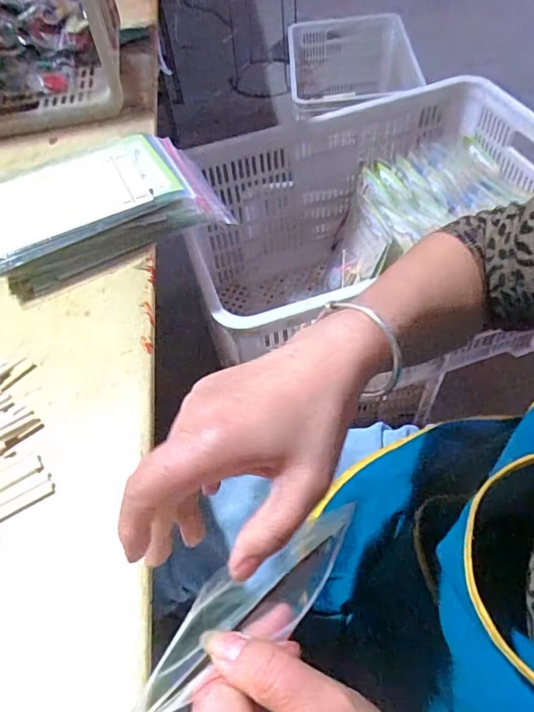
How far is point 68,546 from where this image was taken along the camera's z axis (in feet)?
1.171

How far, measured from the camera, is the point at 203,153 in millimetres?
833

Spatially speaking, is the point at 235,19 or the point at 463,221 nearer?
the point at 463,221

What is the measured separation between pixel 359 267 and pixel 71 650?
0.761 metres

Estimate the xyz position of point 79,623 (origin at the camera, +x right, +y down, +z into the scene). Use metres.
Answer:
(-0.129, 0.183, 0.328)

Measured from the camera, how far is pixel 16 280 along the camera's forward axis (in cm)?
52.5

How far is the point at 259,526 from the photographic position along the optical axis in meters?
0.235

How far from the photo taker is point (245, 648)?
0.210 m

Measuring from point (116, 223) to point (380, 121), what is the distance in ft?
2.090

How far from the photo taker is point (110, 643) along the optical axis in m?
0.317

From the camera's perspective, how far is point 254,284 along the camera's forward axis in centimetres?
106.1

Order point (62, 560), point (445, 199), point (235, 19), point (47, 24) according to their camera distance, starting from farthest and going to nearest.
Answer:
1. point (235, 19)
2. point (445, 199)
3. point (47, 24)
4. point (62, 560)

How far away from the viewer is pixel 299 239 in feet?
3.559

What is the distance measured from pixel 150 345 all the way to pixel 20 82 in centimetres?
55.9

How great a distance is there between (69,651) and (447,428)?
0.373 m

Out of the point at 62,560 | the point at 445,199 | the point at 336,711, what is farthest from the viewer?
the point at 445,199

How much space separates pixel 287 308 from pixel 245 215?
46.6cm

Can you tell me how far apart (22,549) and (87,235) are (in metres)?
0.306

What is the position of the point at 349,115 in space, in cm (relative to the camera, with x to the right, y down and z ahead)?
(14.7, -43.0, 88.6)

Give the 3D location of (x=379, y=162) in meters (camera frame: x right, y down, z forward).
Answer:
(0.212, -0.366, 0.933)

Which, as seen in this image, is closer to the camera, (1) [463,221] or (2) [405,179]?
(1) [463,221]

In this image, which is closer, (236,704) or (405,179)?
(236,704)

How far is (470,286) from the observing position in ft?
1.153
